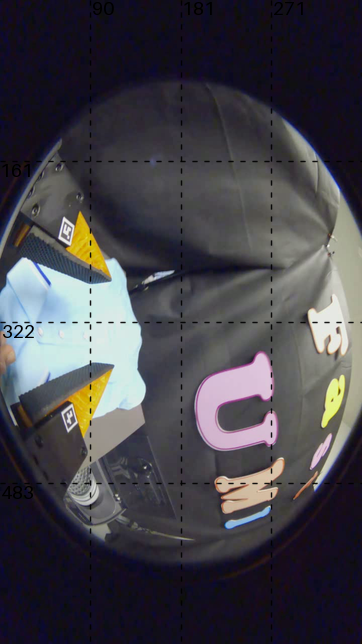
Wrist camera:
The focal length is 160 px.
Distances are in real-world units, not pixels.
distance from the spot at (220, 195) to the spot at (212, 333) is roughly 40 centimetres
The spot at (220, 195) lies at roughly 26 centimetres from the camera.
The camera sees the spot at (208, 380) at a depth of 48 centimetres.
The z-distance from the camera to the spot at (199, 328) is 53 centimetres.
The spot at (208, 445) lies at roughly 42 centimetres from the camera.
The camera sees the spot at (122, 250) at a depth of 38 centimetres.
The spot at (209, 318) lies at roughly 52 centimetres from the camera.
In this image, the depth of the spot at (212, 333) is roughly 51 centimetres.
